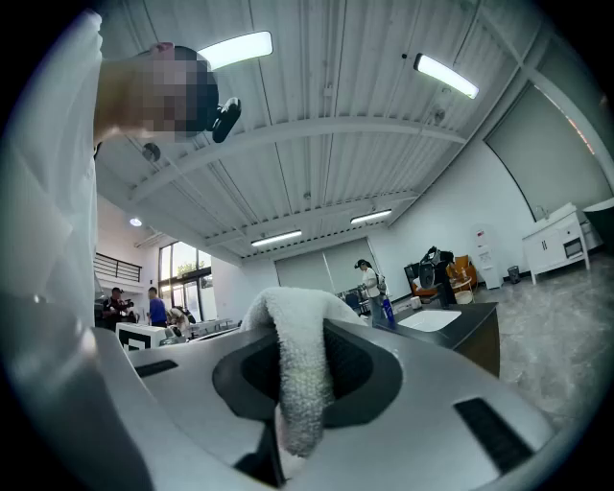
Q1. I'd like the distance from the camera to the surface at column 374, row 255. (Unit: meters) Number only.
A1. 5.25

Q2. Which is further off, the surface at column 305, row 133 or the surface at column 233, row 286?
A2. surface at column 233, row 286

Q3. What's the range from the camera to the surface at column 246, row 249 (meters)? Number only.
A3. 4.52

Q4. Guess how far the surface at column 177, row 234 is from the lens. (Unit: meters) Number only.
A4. 2.28

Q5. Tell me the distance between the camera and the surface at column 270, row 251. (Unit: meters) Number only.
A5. 5.30

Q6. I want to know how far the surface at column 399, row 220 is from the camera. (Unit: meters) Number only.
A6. 4.83

